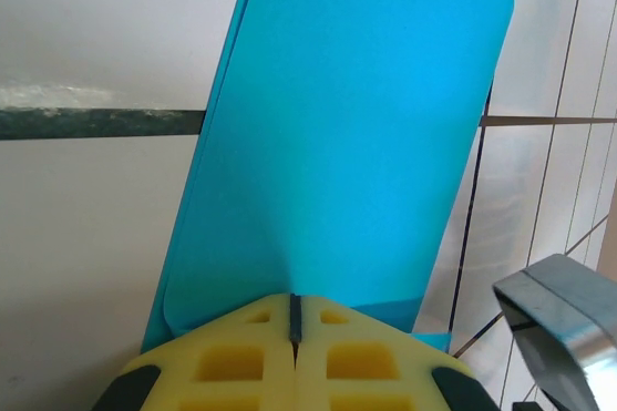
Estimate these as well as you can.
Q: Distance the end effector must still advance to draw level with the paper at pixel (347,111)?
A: Around 23 millimetres
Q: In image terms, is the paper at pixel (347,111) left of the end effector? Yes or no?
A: No
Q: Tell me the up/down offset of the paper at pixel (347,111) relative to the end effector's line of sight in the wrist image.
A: 38 millimetres up
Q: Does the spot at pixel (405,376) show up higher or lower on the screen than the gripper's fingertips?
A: Lower
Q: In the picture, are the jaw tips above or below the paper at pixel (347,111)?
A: Below
